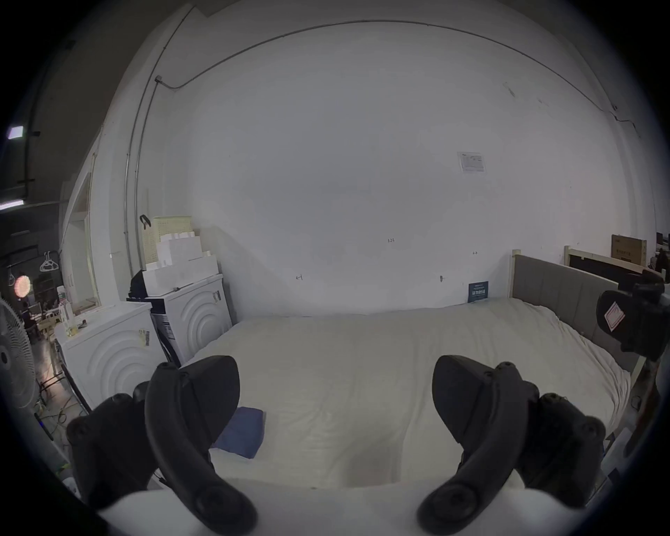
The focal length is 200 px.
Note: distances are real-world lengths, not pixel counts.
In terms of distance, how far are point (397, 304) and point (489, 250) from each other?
791 mm

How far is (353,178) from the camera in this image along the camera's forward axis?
1.201 meters

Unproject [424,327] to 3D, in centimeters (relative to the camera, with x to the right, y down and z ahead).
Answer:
(47.6, 31.1, 96.2)

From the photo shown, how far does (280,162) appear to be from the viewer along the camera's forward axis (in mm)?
1250

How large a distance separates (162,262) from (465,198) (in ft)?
6.431

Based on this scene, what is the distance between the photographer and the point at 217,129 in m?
1.254

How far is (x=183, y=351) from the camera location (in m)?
0.864

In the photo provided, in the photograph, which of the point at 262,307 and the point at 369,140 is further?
the point at 262,307

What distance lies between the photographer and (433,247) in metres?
1.202

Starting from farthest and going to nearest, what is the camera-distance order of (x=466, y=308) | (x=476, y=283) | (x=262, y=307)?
(x=262, y=307), (x=476, y=283), (x=466, y=308)

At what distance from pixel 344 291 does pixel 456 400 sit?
127.8 centimetres

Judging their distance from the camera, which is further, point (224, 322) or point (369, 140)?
point (224, 322)

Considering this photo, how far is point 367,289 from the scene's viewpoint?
131.1 cm

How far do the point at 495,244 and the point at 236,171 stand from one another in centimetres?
201.5

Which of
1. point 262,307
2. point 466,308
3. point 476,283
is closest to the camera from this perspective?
point 466,308

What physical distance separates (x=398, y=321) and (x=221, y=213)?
1504 mm

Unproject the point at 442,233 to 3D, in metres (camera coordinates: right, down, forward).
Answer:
(0.709, -0.235, 1.176)

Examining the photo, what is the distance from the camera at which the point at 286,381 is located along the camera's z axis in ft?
2.205

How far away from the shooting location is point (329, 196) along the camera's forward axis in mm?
1247

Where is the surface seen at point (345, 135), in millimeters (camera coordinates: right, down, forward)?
(71, -904, 1148)

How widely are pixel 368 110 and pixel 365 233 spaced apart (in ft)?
2.947

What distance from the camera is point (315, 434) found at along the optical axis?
0.429 m
